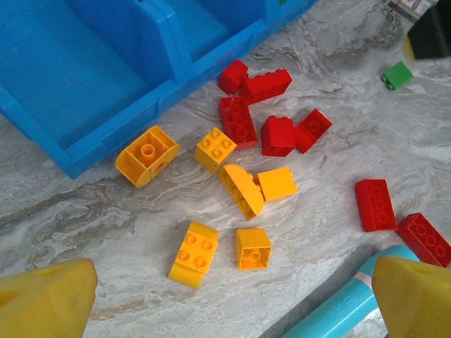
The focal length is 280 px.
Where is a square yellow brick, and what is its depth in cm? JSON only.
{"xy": [216, 147], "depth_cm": 29.8}
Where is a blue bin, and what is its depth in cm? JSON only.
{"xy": [93, 70], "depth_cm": 33.7}
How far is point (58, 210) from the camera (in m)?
0.280
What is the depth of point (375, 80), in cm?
43.7
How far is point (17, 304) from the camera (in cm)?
6.3
